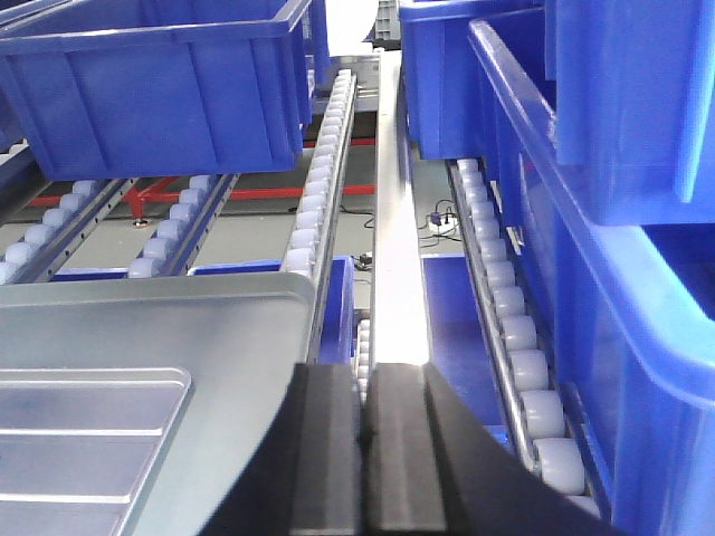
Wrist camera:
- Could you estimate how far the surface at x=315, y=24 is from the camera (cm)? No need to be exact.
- 88 cm
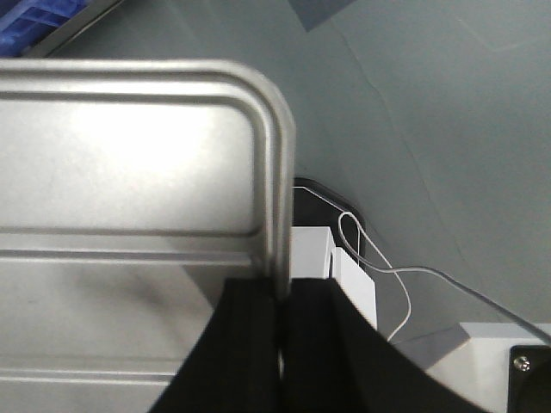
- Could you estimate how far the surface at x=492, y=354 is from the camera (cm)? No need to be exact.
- 34 cm
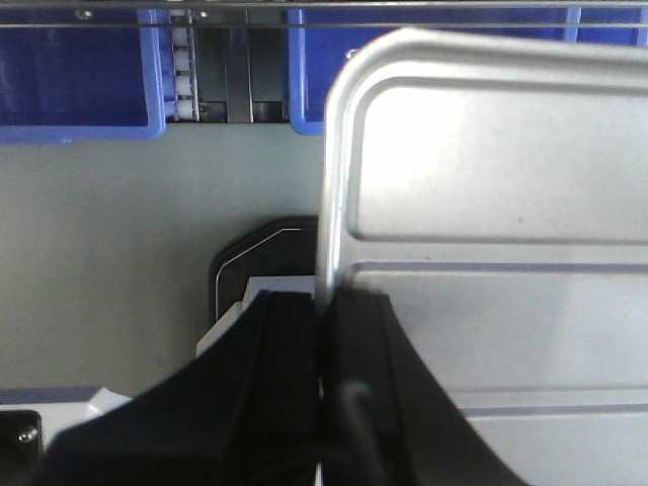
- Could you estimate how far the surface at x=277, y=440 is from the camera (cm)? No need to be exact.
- 8 cm
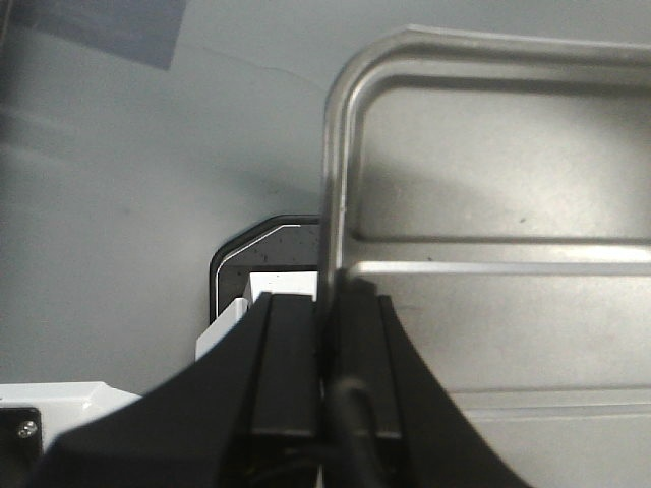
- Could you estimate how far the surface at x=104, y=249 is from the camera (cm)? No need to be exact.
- 99 cm
